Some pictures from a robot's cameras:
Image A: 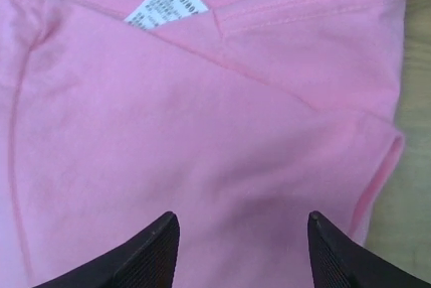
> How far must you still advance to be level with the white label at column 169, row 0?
Approximately 104 millimeters.
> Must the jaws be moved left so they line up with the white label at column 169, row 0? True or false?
true
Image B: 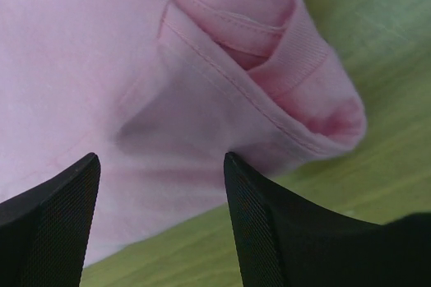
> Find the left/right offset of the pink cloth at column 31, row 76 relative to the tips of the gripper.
It's 67 millimeters left.
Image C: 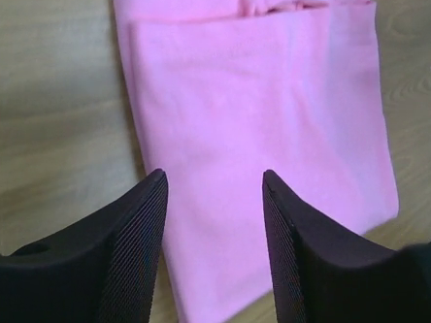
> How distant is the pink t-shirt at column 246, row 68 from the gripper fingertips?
127 millimeters in a straight line.
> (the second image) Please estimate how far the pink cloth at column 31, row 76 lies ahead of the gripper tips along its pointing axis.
43 millimeters forward.
